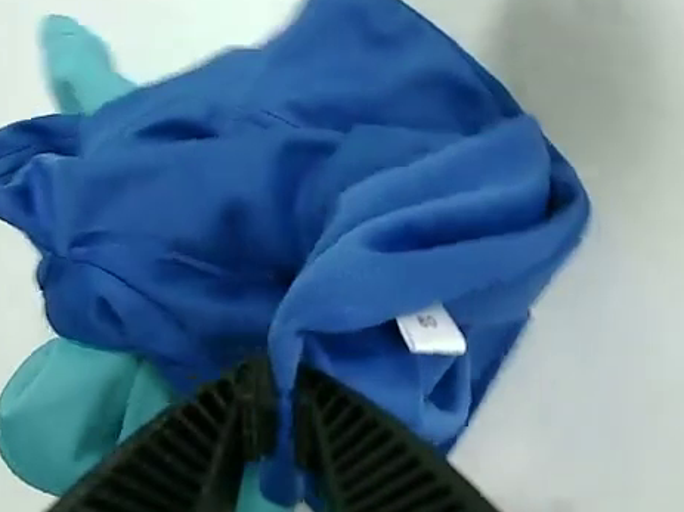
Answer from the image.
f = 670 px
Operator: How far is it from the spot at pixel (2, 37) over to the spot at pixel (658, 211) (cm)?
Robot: 36.4 centimetres
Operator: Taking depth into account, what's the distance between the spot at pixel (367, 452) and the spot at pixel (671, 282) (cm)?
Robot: 16.7 centimetres
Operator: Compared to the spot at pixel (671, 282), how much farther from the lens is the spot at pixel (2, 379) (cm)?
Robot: 13.2 centimetres
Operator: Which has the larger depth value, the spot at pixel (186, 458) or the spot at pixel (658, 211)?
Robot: The spot at pixel (658, 211)
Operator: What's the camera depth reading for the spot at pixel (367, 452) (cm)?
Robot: 10.2 centimetres
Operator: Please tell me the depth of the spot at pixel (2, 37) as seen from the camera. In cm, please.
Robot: 39.2 centimetres
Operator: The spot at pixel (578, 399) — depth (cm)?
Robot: 23.7 centimetres
